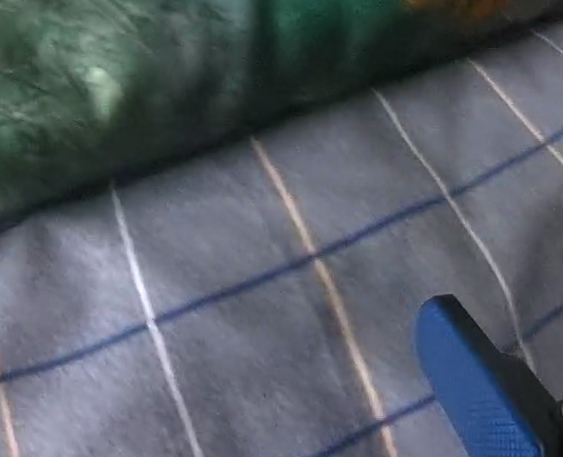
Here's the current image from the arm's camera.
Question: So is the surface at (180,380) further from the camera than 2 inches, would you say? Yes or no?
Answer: yes

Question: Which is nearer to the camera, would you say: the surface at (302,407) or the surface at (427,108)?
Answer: surface at (302,407)

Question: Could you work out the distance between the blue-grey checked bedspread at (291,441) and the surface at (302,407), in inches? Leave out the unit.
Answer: 0.3

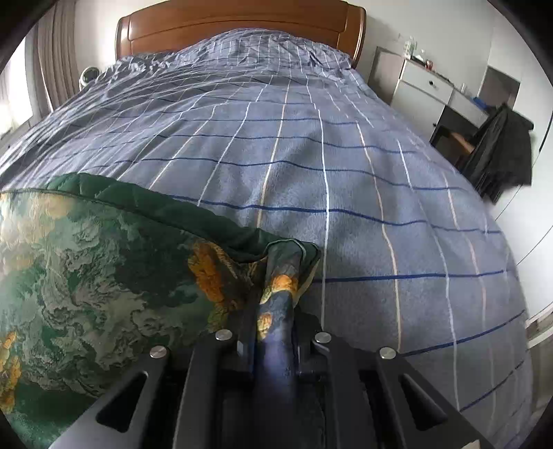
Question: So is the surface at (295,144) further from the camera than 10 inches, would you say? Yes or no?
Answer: no

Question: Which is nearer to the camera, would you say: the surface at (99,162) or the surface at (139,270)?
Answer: surface at (139,270)

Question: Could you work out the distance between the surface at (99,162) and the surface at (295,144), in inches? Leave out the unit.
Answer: 9.6

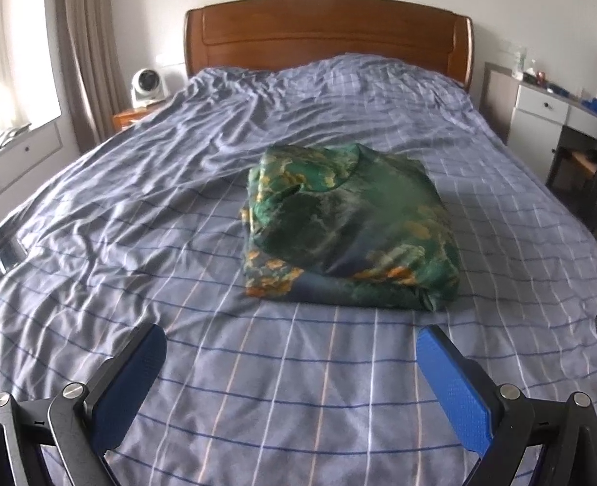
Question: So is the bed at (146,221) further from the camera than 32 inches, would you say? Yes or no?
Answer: no

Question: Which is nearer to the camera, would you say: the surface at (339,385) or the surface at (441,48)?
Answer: surface at (339,385)

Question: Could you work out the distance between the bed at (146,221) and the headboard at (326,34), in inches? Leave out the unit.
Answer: 63.7

